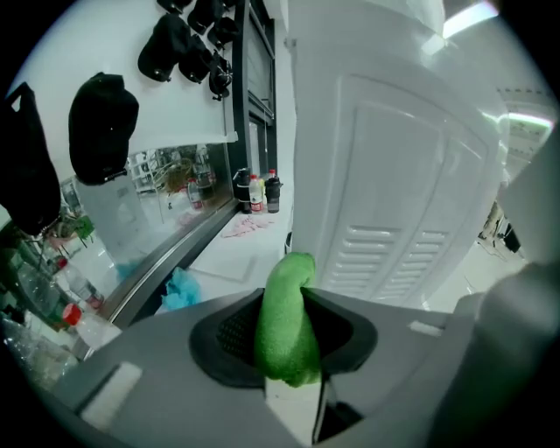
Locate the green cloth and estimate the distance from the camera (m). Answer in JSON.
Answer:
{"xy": [284, 320], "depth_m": 0.068}

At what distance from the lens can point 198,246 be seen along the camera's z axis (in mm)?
445

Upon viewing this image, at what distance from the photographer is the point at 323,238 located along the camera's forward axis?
10.5 centimetres

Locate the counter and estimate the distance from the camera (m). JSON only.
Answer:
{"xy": [232, 259], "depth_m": 0.432}

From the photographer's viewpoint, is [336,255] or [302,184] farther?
[336,255]

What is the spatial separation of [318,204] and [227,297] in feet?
0.287

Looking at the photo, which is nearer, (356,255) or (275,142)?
(356,255)

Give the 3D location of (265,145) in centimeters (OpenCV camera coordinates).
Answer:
(-17.5, -93.6, 144.1)

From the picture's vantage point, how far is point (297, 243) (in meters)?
0.123

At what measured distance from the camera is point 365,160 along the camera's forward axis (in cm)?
6.9

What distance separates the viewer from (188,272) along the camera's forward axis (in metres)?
0.366

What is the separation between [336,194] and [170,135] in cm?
53.9

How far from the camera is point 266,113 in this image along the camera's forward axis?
1.056m

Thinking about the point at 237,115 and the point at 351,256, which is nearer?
the point at 351,256

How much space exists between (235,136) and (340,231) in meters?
0.797

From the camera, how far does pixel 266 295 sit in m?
0.085

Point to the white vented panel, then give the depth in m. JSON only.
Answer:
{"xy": [390, 254], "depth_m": 0.103}

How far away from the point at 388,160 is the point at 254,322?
138 millimetres

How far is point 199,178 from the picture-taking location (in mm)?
566

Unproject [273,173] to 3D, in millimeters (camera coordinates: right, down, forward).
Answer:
(-39, -289, 734)
